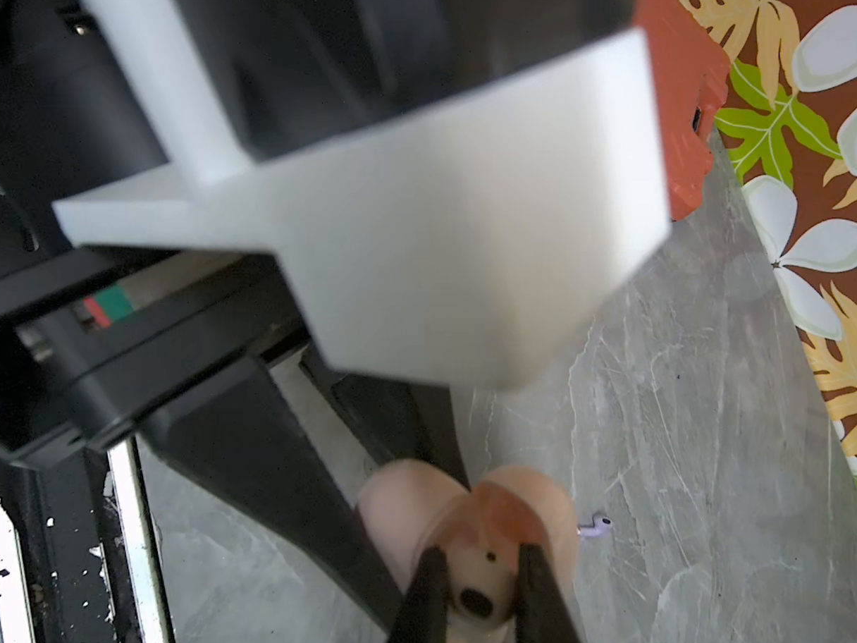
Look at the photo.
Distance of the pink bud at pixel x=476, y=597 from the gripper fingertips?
approx 0.4 cm
